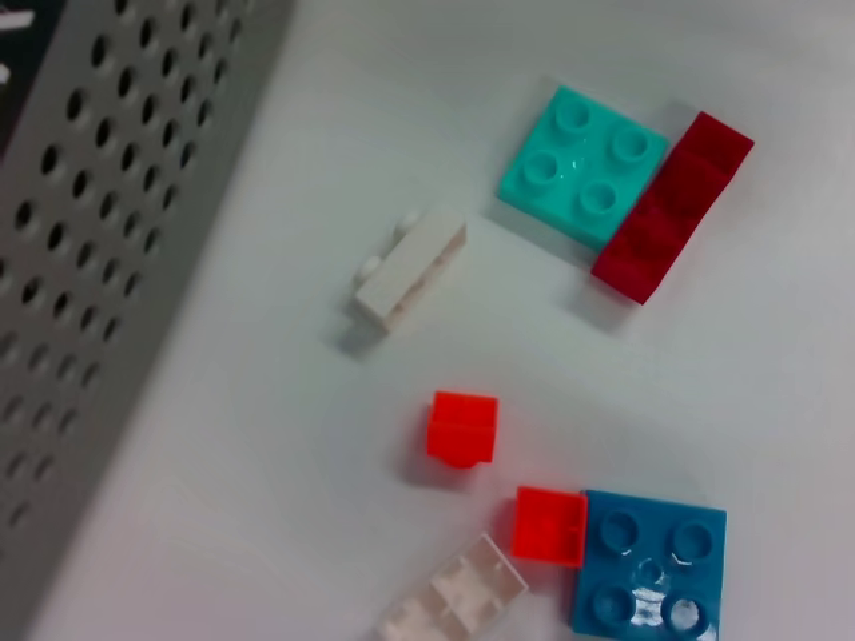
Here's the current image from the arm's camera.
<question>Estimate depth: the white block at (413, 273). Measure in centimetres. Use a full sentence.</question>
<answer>The estimated depth of the white block at (413, 273) from the camera is 19 cm.</answer>
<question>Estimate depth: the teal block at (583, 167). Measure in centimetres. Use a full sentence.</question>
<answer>The estimated depth of the teal block at (583, 167) from the camera is 20 cm.</answer>
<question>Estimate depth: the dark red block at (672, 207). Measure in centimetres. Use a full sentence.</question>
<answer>The estimated depth of the dark red block at (672, 207) from the camera is 20 cm.</answer>
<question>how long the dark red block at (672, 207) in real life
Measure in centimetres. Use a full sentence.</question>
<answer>The longest measurement of the dark red block at (672, 207) is around 5 cm.</answer>
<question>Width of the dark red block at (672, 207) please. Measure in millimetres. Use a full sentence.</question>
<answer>Side to side, the width of the dark red block at (672, 207) is about 15 mm.</answer>
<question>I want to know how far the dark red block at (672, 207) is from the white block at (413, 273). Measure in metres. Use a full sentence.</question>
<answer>The direct distance between the dark red block at (672, 207) and the white block at (413, 273) works out to 0.07 m.</answer>
